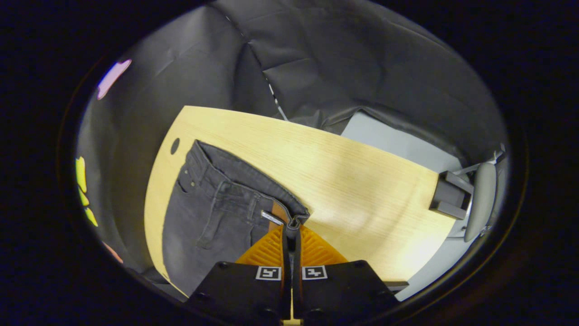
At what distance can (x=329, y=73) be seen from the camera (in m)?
0.61

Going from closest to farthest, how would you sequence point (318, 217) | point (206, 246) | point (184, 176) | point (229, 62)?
point (318, 217)
point (206, 246)
point (184, 176)
point (229, 62)

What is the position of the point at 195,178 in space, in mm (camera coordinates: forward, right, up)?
(216, -165, -24)

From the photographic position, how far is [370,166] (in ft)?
0.47

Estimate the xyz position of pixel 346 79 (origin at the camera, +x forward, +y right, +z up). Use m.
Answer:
(0.618, 0.305, 0.541)

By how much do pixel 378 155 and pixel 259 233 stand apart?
172mm

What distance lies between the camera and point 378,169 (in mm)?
139

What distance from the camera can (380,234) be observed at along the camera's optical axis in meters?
0.12

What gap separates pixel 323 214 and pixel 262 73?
2.556 feet

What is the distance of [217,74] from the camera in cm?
41.6

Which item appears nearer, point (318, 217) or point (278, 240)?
point (278, 240)

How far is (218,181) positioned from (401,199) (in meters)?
0.23

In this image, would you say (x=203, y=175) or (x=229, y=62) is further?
(x=229, y=62)

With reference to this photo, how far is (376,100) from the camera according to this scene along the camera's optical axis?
2.264 ft

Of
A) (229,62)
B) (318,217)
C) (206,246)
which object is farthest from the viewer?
(229,62)

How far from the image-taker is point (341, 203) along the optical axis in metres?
0.14

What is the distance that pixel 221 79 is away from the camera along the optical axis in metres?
0.44

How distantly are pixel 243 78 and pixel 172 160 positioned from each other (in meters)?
0.51

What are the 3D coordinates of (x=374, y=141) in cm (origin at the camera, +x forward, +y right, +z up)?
(85.6, 56.8, 19.5)

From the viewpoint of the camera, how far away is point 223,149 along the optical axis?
0.22 metres

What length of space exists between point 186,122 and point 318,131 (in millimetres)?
387

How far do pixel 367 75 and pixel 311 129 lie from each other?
2.262ft

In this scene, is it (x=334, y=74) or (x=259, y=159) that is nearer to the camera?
(x=259, y=159)
